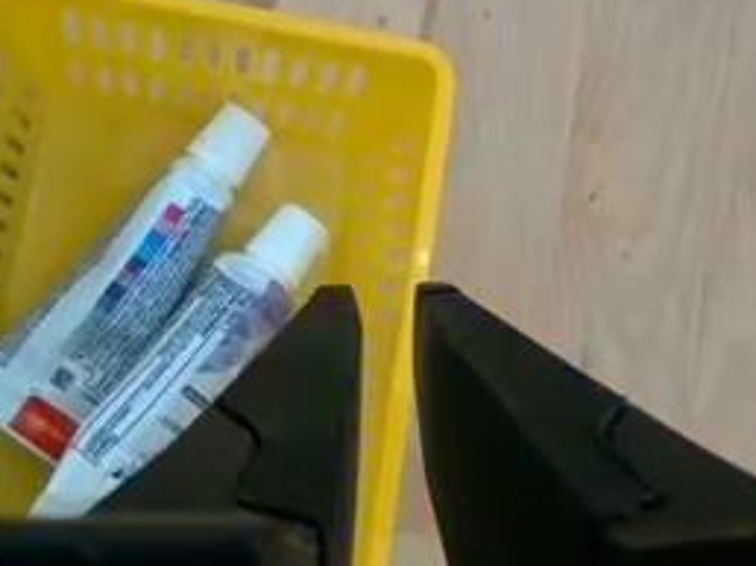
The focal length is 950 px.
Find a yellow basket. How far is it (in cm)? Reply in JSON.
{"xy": [104, 63], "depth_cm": 24.3}
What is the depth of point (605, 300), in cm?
27.1
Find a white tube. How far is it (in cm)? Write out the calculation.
Pixel: (45, 373)
Endpoints: (4, 427), (259, 121)
Span in the image = √((259 - 4)² + (427 - 121)²) = 398 px
Actual span ≈ 10.0 cm
Distance = focal length × actual span / span in the image = 950 × 10.0 / 398 = 23.9 cm
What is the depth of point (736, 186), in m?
0.28
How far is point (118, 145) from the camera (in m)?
0.26
